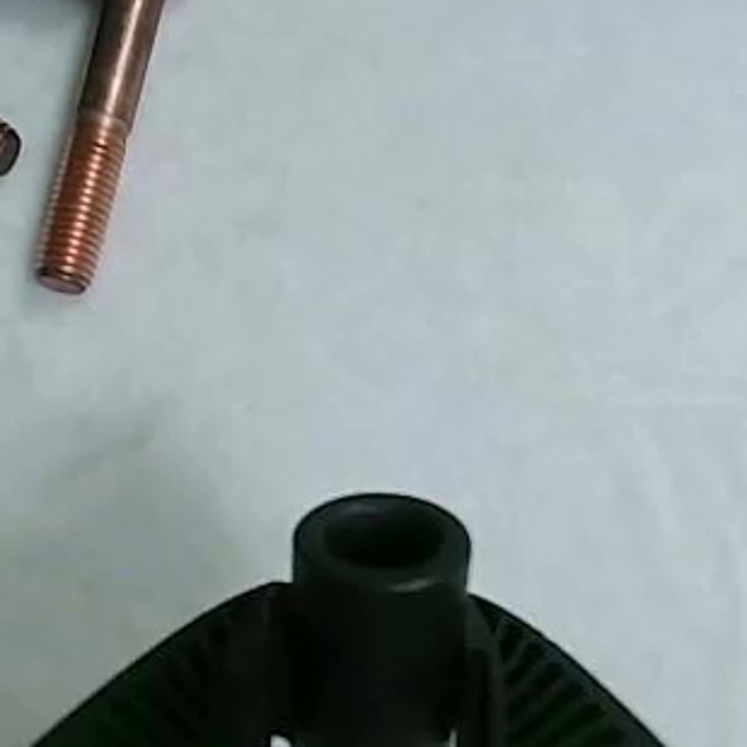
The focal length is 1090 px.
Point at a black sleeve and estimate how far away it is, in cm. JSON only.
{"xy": [380, 661], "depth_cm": 12.0}
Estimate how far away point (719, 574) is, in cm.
18.3
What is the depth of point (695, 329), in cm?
19.3
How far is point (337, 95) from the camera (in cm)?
19.9
